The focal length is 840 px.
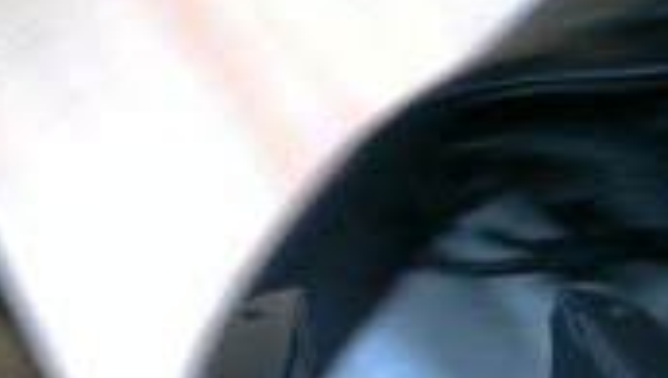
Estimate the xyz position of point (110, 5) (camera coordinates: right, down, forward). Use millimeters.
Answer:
(-72, -58, 281)

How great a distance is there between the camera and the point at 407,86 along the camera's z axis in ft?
0.81

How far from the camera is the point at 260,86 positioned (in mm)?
258

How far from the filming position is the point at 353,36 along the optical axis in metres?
0.26

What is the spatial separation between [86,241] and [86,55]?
2.48 inches

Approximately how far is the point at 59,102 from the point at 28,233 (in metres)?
0.04

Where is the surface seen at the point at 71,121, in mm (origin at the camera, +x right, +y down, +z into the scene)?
(-81, -20, 267)

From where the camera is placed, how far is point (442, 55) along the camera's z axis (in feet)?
0.82

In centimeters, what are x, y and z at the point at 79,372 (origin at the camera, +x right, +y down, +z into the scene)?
(-7.2, 5.2, 23.4)

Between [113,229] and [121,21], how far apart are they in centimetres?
7.1

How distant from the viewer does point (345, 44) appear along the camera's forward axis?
257 millimetres

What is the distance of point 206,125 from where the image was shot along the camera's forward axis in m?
0.26

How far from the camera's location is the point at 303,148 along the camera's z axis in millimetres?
247

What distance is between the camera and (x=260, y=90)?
0.845ft

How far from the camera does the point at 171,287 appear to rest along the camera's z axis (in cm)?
23.8
